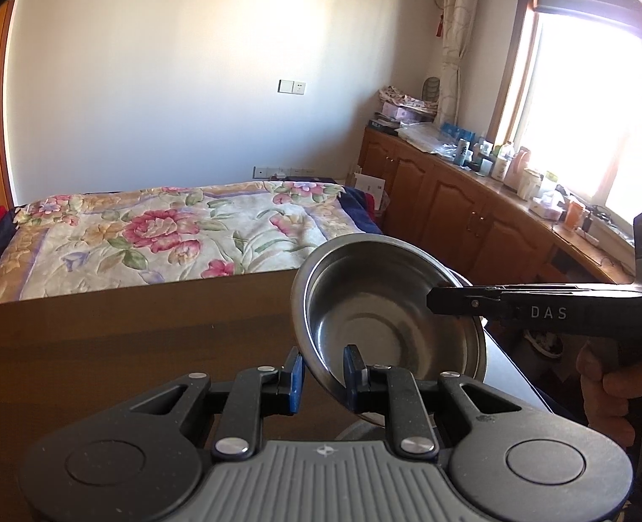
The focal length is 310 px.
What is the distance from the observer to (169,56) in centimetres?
139.2

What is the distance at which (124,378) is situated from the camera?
0.776 feet

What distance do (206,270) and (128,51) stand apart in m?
1.560

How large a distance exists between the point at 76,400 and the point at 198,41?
193.9 centimetres

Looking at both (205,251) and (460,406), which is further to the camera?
(205,251)

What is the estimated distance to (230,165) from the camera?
6.403 ft

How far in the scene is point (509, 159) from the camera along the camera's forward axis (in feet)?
4.679

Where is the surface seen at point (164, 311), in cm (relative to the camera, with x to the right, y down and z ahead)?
(-17.6, 5.4, 31.7)

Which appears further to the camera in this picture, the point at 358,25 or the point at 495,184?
the point at 358,25

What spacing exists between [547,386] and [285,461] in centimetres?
172.4

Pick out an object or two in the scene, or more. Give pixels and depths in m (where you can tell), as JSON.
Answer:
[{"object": "larger steel bowl", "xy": [387, 313], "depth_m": 0.213}, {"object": "cluttered wooden cabinets", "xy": [450, 199], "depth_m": 1.504}, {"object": "bright window", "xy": [593, 107]}]

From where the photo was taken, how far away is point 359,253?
0.204 meters

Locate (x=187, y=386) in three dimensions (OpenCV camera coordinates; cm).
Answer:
(-4.2, 3.9, 8.7)

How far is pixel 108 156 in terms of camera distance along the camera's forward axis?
1555mm

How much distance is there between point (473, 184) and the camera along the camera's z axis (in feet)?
4.422

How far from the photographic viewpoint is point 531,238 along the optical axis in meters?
1.081

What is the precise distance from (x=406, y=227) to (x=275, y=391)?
185.3 centimetres

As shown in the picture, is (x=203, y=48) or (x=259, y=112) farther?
(x=259, y=112)
